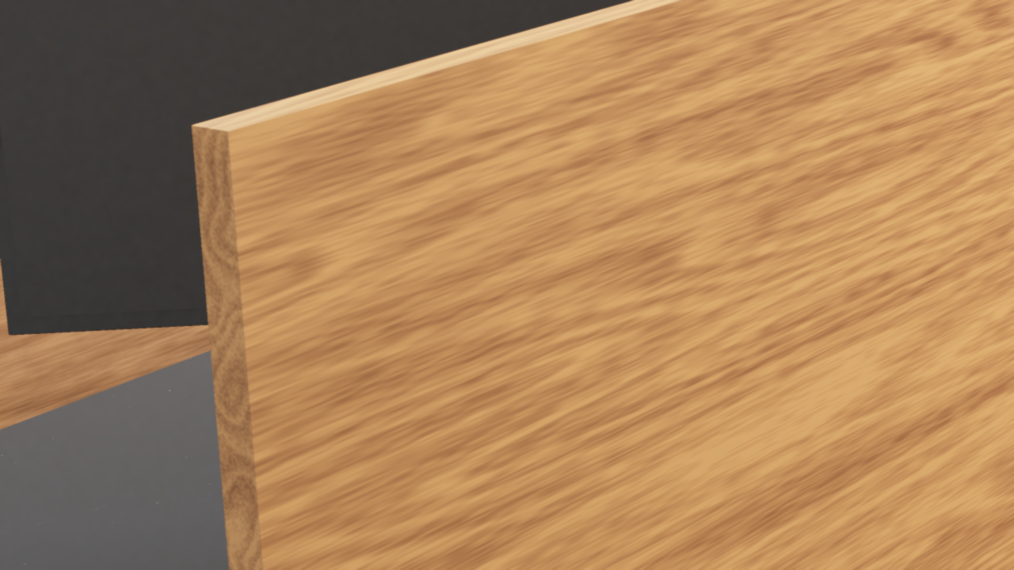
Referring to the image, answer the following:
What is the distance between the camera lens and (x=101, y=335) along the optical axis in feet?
7.564

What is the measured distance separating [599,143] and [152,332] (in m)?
1.297

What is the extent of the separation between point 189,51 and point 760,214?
1.431ft

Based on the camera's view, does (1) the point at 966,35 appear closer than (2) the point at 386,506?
No

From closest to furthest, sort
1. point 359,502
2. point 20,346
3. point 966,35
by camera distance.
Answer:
point 359,502 → point 966,35 → point 20,346

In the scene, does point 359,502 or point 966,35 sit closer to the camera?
point 359,502

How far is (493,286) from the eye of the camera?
1077 millimetres

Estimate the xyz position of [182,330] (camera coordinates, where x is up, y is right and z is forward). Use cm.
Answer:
(-4.4, -31.4, 238.7)

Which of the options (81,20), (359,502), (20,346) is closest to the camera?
(359,502)

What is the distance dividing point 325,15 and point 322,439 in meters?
0.550

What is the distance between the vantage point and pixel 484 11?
150.7 cm

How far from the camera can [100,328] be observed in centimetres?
155.9

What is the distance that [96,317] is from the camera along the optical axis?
1.557 metres

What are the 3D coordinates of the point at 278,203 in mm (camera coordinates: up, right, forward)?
(32, -89, 964)

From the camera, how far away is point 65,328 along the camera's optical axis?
61.35 inches

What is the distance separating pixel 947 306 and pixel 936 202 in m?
0.065

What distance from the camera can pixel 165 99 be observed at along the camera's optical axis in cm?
151.7

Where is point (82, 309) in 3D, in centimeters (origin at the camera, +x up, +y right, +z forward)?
(-1.5, -26.7, 155.4)

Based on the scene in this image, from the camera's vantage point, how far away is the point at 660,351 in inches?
46.60

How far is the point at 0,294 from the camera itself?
2204 mm

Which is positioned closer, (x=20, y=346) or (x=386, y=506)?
(x=386, y=506)

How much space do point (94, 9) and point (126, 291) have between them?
0.180 metres

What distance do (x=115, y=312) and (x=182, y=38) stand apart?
0.182 meters
